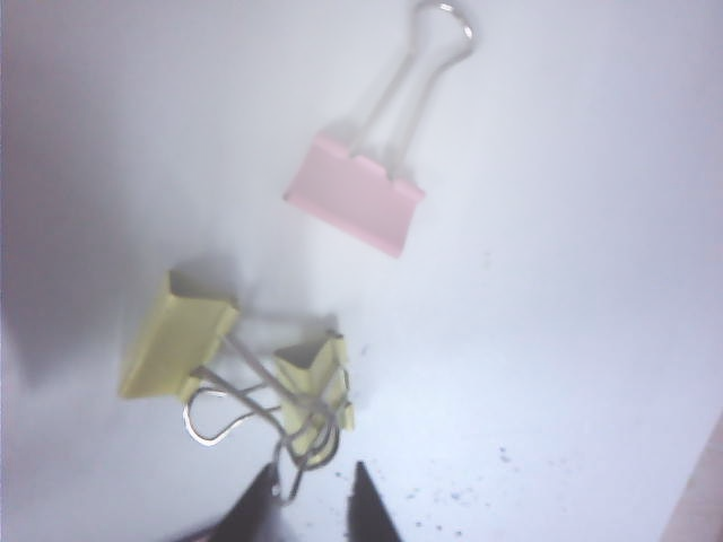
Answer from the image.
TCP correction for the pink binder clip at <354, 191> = 0.5 centimetres right; 4.2 centimetres up.
